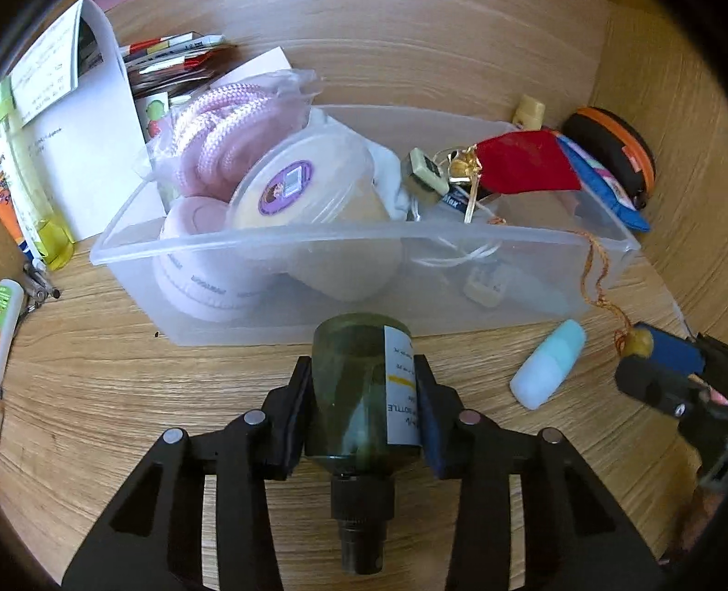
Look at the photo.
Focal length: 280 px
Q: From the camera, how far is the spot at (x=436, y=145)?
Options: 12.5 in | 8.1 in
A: 8.1 in
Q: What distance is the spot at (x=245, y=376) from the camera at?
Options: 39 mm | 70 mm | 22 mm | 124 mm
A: 124 mm
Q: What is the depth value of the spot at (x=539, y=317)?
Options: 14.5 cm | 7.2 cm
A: 14.5 cm
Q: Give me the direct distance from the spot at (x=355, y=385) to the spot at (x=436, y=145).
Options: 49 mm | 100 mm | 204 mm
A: 204 mm
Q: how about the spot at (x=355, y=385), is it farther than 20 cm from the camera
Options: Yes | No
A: No
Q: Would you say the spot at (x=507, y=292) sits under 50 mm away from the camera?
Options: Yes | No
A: No
